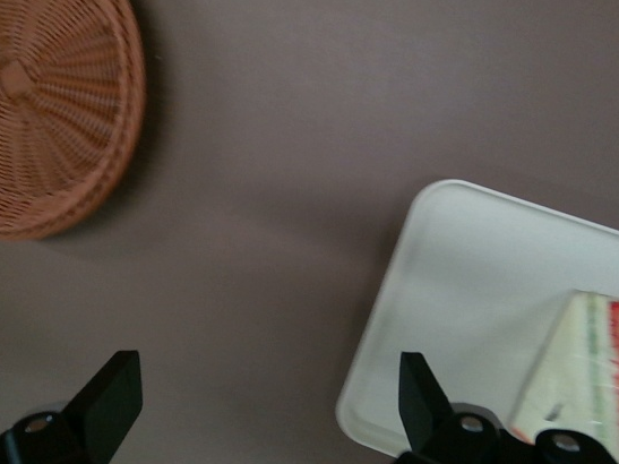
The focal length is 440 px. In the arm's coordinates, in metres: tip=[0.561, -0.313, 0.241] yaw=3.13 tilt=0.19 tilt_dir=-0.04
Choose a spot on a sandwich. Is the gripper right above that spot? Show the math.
Sandwich: at (589, 381)
Spot straight below the gripper: (342, 232)
Gap right in the image ~ 0.214 m
Gap up in the image ~ -0.126 m
Image right, in the arm's axes = (cos(yaw), sin(yaw)) = (cos(3.13), sin(3.13)) = (-1.000, 0.012)
Image up, in the arm's axes = (-sin(yaw), cos(yaw)) = (-0.012, -1.000)
Move = gap right * image right + gap up * image up = 0.214 * (-1.000, 0.012) + (-0.126) * (-0.012, -1.000) = (-0.212, 0.129) m
Target = tip + move = (0.561, -0.313) + (-0.212, 0.129) = (0.349, -0.184) m
Length of the move = sqrt((-0.212)**2 + 0.129**2) = 0.248 m
Lined up (within 0.02 m)? 0.248 >= 0.02, so no
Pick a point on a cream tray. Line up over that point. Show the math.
Cream tray: at (473, 280)
Spot straight below the gripper: (342, 232)
Gap right in the image ~ 0.114 m
Gap up in the image ~ -0.039 m
Image right, in the arm's axes = (cos(yaw), sin(yaw)) = (cos(3.13), sin(3.13)) = (-1.000, 0.012)
Image up, in the arm's axes = (-sin(yaw), cos(yaw)) = (-0.012, -1.000)
Move = gap right * image right + gap up * image up = 0.114 * (-1.000, 0.012) + (-0.039) * (-0.012, -1.000) = (-0.114, 0.040) m
Target = tip + move = (0.561, -0.313) + (-0.114, 0.040) = (0.447, -0.273) m
Length of the move = sqrt((-0.114)**2 + 0.040**2) = 0.121 m
Already lined up (within 0.02 m)? 0.121 >= 0.02, so no
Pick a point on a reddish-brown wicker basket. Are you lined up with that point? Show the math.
Reddish-brown wicker basket: at (20, 87)
Spot straight below the gripper: (342, 232)
Gap right in the image ~ -0.302 m
Gap up in the image ~ 0.134 m
Image right, in the arm's axes = (cos(yaw), sin(yaw)) = (cos(3.13), sin(3.13)) = (-1.000, 0.012)
Image up, in the arm's axes = (-sin(yaw), cos(yaw)) = (-0.012, -1.000)
Move = gap right * image right + gap up * image up = -0.302 * (-1.000, 0.012) + 0.134 * (-0.012, -1.000) = (0.300, -0.138) m
Target = tip + move = (0.561, -0.313) + (0.300, -0.138) = (0.861, -0.451) m
Length of the move = sqrt(0.300**2 + (-0.138)**2) = 0.330 m
Lined up (within 0.02 m)? 0.330 >= 0.02, so no
